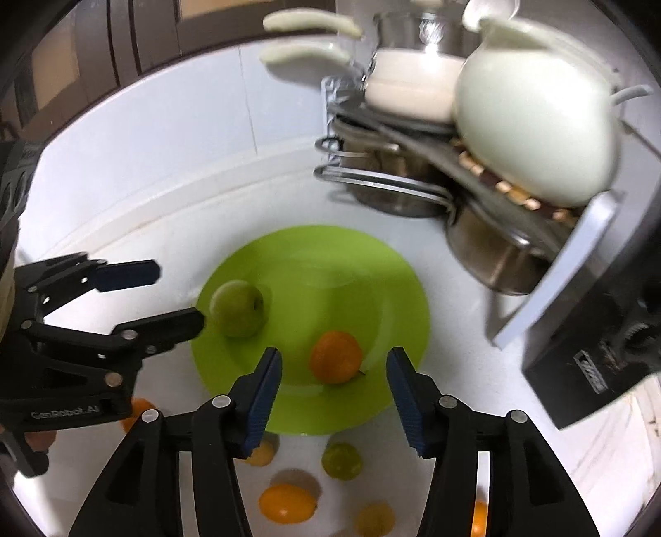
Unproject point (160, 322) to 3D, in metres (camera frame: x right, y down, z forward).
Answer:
(-0.085, 0.019, 0.104)

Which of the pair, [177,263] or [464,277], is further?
[177,263]

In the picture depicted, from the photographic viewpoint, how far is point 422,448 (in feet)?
0.208

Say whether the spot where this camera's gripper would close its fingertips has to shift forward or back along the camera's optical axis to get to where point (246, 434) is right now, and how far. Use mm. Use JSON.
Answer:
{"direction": "back", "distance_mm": 64}

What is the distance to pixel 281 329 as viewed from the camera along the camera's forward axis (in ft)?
0.748

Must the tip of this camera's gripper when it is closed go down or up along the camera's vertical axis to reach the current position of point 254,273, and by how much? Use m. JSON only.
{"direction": "up", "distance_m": 0.048}

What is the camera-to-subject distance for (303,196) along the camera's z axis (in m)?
0.373

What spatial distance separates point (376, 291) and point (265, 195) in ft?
0.824

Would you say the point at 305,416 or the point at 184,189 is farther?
the point at 184,189

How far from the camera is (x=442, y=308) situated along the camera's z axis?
0.241 meters

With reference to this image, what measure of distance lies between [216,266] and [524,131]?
0.328 meters

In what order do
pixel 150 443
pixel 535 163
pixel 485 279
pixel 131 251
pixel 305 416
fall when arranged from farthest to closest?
1. pixel 131 251
2. pixel 485 279
3. pixel 305 416
4. pixel 535 163
5. pixel 150 443

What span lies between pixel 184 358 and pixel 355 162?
0.972ft

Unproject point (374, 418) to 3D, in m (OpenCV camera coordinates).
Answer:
(0.032, 0.105, 0.179)

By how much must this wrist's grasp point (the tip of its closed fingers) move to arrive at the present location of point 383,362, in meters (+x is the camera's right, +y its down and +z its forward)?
(0.038, 0.026, 0.067)

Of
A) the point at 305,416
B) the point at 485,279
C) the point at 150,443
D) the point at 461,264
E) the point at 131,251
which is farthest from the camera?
the point at 131,251

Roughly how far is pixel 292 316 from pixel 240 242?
0.461 ft

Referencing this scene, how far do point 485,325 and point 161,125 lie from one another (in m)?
0.514

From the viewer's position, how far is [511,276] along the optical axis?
0.733 feet

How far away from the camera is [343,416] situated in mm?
166

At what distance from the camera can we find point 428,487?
0.138 m

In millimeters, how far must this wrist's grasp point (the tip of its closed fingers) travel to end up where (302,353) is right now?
90

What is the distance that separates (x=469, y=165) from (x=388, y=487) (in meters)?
0.258

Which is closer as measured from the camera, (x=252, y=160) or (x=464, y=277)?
(x=464, y=277)

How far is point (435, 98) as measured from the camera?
199mm

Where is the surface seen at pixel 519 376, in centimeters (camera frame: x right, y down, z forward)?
(17.9, 8.9, 18.7)

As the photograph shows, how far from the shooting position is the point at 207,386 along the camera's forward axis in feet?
0.583
